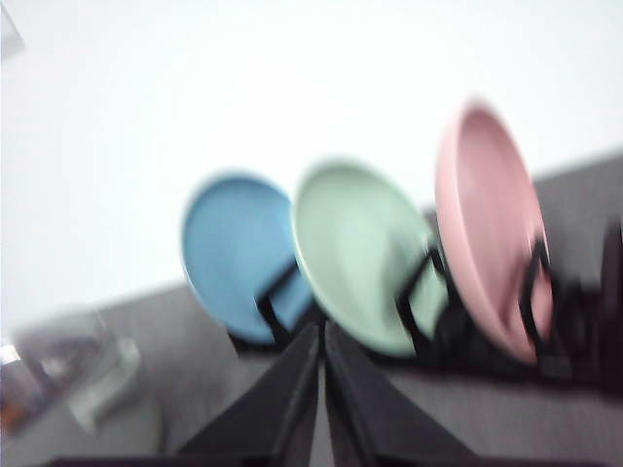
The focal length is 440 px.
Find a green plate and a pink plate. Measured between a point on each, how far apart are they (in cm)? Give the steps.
Green plate: pixel (362, 237), depth ≈ 47.1 cm
Pink plate: pixel (490, 216), depth ≈ 40.6 cm
Difference across the image ≈ 11.3 cm
Depth difference = 47.1 - 40.6 = 6.5 cm
Distance = √(difference across the image² + depth difference²) = √(11.3² + 6.5²) = 13.0 cm
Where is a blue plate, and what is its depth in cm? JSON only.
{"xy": [237, 235], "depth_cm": 54.8}
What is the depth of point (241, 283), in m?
0.53
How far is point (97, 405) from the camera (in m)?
0.33
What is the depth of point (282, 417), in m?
0.08
